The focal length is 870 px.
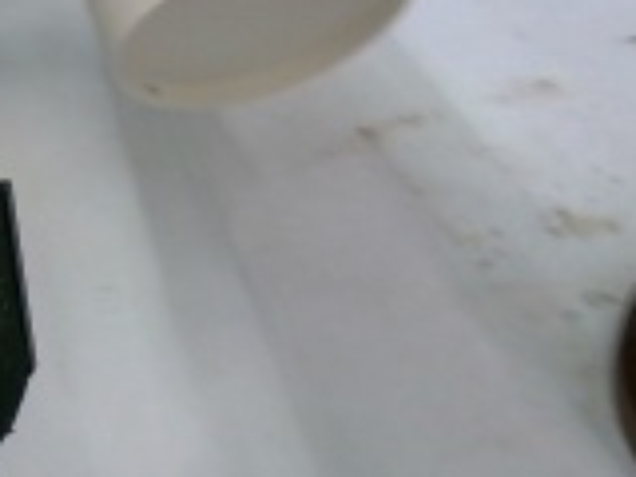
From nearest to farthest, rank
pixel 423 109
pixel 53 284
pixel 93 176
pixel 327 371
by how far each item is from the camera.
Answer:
pixel 327 371 → pixel 53 284 → pixel 93 176 → pixel 423 109

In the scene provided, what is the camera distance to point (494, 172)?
270 millimetres

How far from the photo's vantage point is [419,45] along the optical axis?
1.096ft

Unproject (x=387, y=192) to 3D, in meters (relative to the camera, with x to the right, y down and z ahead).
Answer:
(0.021, -0.013, 0.263)

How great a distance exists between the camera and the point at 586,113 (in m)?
0.294

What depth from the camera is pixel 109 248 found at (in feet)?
0.812

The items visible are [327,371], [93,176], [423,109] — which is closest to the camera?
[327,371]

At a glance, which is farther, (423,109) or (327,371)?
(423,109)

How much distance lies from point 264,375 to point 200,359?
0.017m

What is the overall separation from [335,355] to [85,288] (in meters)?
0.073

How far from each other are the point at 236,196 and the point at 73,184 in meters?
0.053

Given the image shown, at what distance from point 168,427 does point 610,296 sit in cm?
11.7

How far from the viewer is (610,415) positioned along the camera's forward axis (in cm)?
19.7

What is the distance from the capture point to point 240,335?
0.219 meters

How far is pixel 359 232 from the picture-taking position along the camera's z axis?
249 millimetres

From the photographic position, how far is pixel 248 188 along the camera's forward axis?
26.8 cm

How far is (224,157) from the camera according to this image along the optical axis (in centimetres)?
28.1

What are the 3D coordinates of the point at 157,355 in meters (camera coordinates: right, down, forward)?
(-0.041, 0.030, 0.215)

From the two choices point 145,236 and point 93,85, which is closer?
point 145,236

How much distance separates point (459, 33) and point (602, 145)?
86mm

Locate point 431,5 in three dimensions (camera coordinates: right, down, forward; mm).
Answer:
(46, -94, 359)

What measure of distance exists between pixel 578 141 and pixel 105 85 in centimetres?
16.8

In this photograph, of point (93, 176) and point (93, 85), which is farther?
point (93, 85)
